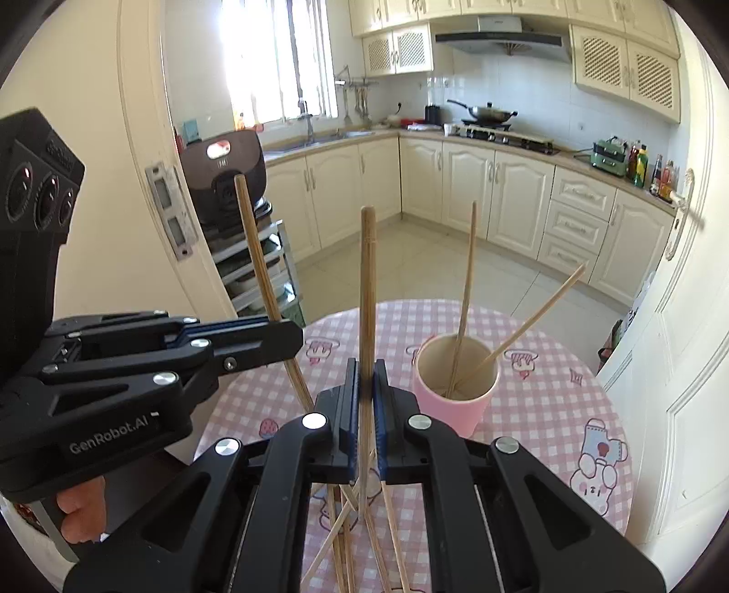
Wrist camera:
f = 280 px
**If I'm looking through this camera, how far away is the tablecloth @ 547,411, in inches? Roughly is fine. Number only.**
11

**Which has the lower depth value, the spot at pixel 472,332 or the spot at pixel 447,149?**
spot at pixel 472,332

**Please tell me the depth of the spot at pixel 594,387 as seen from the camera. In inches, please. Roughly is fine. Number only.**
11

